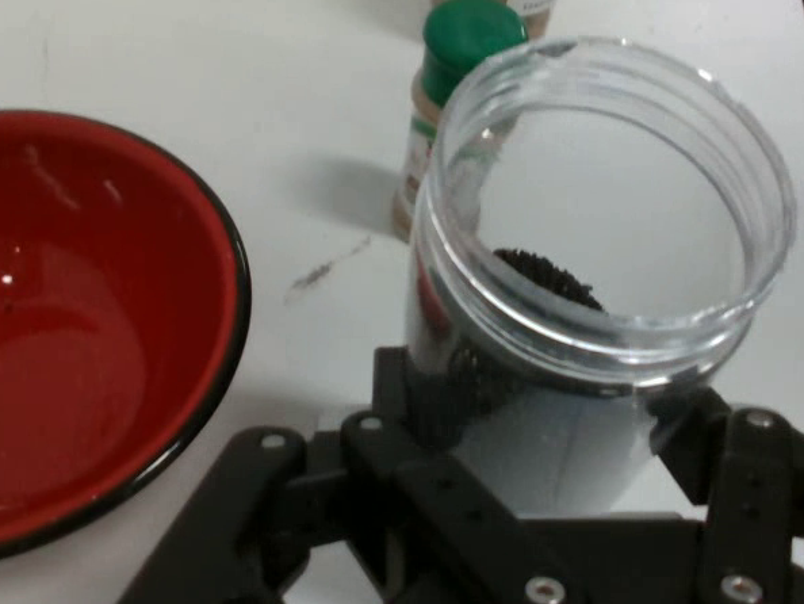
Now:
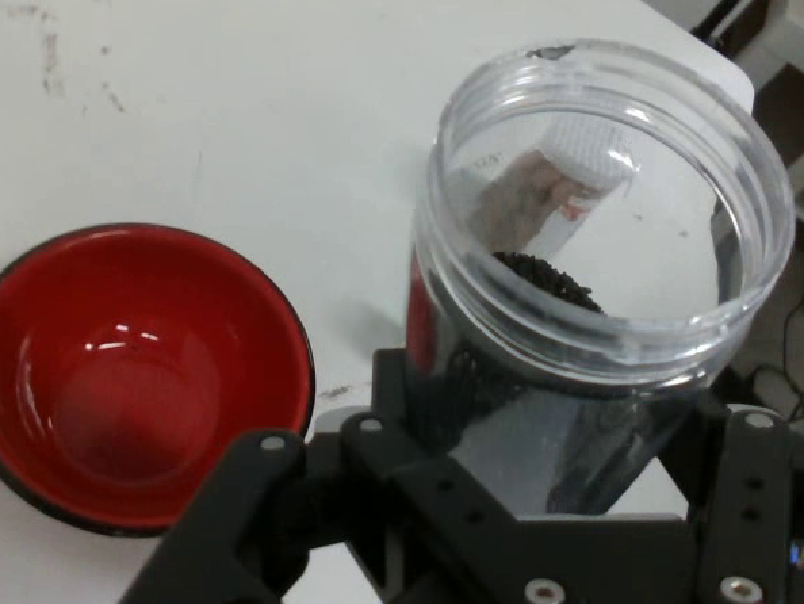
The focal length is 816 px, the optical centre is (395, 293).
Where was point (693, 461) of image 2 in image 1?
on the gripper
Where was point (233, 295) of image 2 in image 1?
[98, 180]
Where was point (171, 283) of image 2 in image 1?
[11, 197]
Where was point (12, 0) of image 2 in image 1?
out of view
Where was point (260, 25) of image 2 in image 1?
out of view
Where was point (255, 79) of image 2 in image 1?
out of view
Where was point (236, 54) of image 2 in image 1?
out of view
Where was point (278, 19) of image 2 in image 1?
out of view
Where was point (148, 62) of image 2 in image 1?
out of view
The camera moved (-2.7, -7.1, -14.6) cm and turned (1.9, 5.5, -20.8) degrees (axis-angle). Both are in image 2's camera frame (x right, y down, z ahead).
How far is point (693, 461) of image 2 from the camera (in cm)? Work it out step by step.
Match in image 1: it moves with the camera, so can't triangulate
Estimated depth ~ 15.9 cm
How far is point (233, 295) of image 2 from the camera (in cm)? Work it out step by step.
Match in image 1: (98, 180)
Lens distortion: small
Without the rotation = (98, 180) rotated by (-1.9, -5.5, 20.8) degrees = (67, 88)
Parallax in y = 88 - 295 = -207 px
Pixels from centre = 88 - 293 = -205 px
Depth = (focal length * move down - pixels from centre * move ahead) / parallax = (816 * (-7.1) - (-205) * (-14.6)) / (-207) = (-5793.6 - 2993) / (-207) = -8786.6 / (-207) = 42.4 cm
